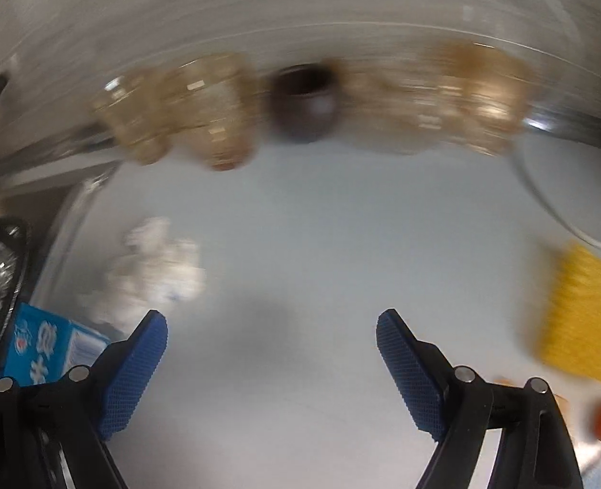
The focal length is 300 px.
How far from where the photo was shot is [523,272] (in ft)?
0.53

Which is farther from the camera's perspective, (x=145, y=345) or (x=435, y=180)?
(x=435, y=180)

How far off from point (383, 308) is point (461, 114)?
0.19 meters

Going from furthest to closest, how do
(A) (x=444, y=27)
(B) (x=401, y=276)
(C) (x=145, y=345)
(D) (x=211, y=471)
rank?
(A) (x=444, y=27) > (B) (x=401, y=276) > (D) (x=211, y=471) > (C) (x=145, y=345)

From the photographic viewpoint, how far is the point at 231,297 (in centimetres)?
18.0

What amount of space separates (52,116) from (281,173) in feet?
1.22

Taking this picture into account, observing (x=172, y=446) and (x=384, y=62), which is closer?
(x=172, y=446)

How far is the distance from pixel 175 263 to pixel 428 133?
23.4 centimetres

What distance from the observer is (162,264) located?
197 millimetres

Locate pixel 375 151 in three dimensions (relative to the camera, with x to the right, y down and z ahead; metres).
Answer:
(0.064, -0.077, 0.233)

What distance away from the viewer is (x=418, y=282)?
0.562ft

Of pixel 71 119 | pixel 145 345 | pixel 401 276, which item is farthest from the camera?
pixel 71 119

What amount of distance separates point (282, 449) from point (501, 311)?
152 mm

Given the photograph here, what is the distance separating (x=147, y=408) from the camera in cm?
14.4

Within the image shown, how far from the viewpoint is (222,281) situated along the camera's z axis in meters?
0.19

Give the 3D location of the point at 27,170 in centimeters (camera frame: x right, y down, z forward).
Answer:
(-43.8, -11.8, 31.3)

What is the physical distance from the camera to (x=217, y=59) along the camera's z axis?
0.18 m

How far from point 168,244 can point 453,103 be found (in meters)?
0.26

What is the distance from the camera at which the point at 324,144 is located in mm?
244

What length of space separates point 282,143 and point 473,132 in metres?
0.18

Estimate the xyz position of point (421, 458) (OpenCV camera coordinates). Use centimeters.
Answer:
(6.8, 11.3, 11.7)

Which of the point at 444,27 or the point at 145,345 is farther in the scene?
the point at 444,27

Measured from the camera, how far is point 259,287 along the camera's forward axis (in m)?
0.18
